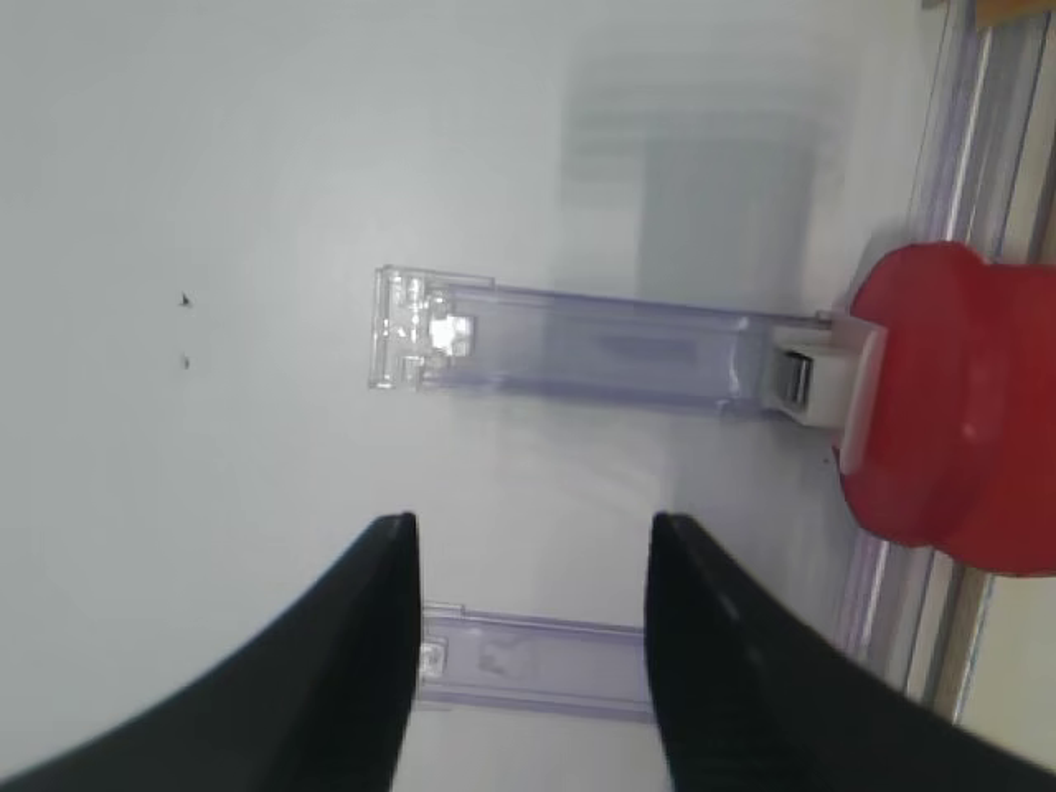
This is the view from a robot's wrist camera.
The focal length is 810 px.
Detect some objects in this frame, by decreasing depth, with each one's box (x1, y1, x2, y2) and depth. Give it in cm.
1. clear plastic rail: [417, 604, 653, 723], 28.5 cm
2. clear plastic rail: [370, 267, 823, 414], 26.2 cm
3. white plastic clip: [764, 314, 886, 474], 22.2 cm
4. red plastic object: [843, 243, 1056, 574], 18.8 cm

